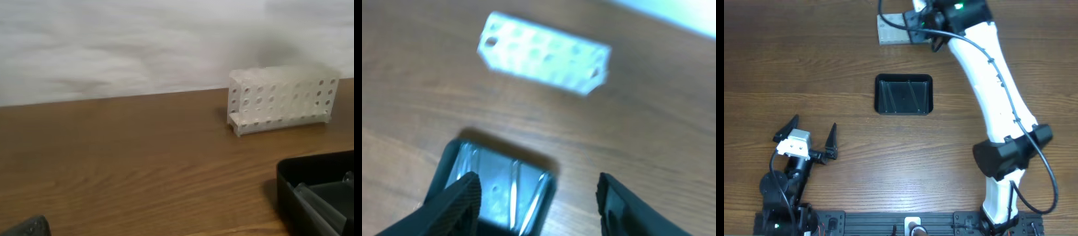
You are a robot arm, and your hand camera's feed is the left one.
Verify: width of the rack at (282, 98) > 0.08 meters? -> Yes
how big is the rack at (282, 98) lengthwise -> About 0.186 meters, I think.
